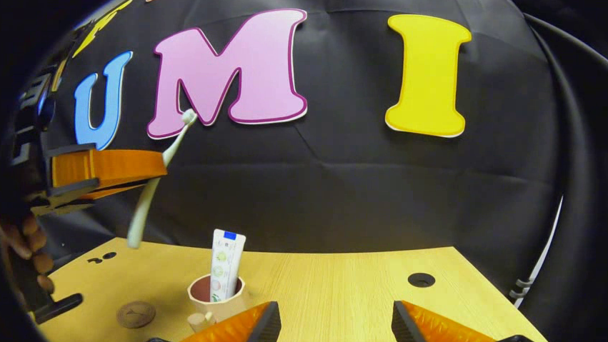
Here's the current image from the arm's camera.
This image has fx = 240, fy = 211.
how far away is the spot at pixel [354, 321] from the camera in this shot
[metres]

Estimated at 0.261m.

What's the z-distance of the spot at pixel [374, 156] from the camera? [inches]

The depth is 17.0in.

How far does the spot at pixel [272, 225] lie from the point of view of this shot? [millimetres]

Estimated at 505mm.

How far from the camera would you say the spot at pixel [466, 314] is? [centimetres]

Around 21.5cm.

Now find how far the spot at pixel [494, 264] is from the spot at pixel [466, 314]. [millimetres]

I'd say 339mm.

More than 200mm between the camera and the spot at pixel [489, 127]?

Yes.

